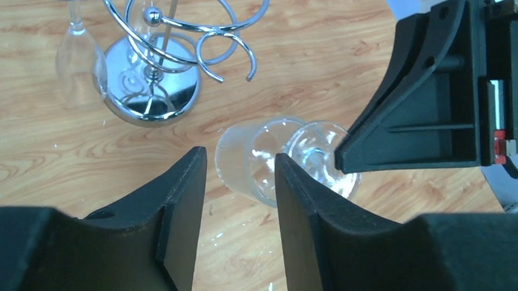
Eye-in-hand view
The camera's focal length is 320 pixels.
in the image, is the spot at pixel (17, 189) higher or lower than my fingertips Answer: lower
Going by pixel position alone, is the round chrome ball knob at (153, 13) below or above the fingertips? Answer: above
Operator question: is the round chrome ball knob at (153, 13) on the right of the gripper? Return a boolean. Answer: false
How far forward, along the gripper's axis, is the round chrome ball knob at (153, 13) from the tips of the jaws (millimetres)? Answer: 111 mm
